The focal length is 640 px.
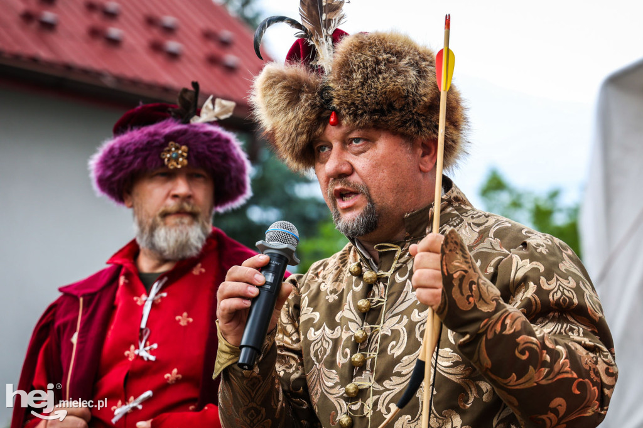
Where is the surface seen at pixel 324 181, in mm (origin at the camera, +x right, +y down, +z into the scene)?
(11, -126, 2484)

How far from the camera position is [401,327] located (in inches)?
90.1

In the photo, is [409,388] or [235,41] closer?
[409,388]

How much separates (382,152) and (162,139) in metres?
1.70

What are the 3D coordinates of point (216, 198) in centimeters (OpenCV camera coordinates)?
(-65, -10, 395)

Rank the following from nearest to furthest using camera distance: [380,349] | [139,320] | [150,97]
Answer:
[380,349] → [139,320] → [150,97]

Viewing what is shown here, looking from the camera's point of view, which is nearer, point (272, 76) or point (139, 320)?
point (272, 76)

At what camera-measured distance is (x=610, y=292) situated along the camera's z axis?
388 cm

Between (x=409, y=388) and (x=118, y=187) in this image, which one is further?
(x=118, y=187)

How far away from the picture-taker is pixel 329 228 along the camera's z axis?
12188 millimetres

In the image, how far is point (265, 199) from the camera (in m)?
10.6

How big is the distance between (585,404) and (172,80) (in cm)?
584

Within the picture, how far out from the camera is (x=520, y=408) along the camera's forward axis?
1.76 meters

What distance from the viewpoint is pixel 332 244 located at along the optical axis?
1212cm

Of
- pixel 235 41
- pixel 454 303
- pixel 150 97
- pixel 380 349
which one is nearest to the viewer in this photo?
pixel 454 303

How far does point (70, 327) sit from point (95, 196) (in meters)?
3.24

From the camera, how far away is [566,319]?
1965 millimetres

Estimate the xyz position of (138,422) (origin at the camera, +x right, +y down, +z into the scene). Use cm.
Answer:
(-86, 98, 300)

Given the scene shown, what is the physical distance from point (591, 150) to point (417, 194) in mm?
2143

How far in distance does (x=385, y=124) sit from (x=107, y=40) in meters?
5.27

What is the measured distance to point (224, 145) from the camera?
3797 millimetres

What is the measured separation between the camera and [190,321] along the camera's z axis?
10.9 feet

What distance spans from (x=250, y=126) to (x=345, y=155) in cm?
481
